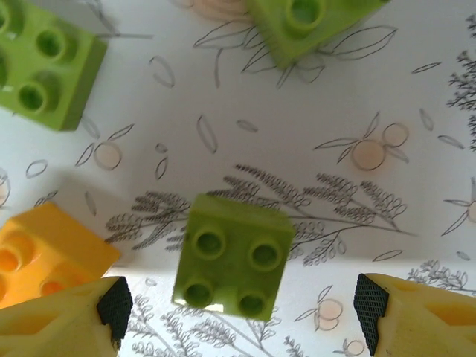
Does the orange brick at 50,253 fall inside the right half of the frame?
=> no
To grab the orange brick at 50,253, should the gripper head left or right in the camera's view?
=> left
